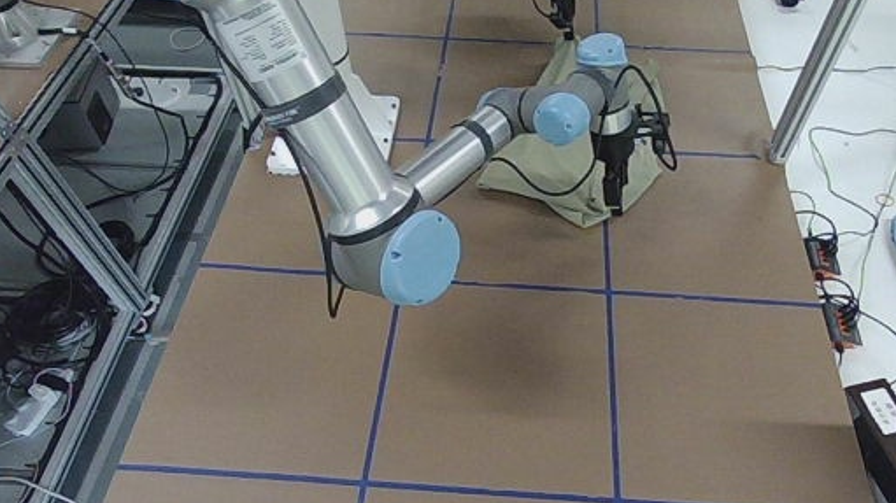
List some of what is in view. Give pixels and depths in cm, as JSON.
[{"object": "aluminium frame rail structure", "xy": [60, 233], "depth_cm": 176.4}, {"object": "white power strip", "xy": [30, 414], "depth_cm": 185.7}]
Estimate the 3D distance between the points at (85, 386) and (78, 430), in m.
0.14
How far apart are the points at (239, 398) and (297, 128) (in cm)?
59.9
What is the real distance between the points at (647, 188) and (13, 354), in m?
1.92
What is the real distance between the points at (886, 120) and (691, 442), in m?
1.19
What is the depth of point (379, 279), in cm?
76.6
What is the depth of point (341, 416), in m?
1.09
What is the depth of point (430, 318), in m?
1.21
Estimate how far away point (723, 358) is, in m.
1.16
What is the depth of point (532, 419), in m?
1.09
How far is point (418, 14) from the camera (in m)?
1.78
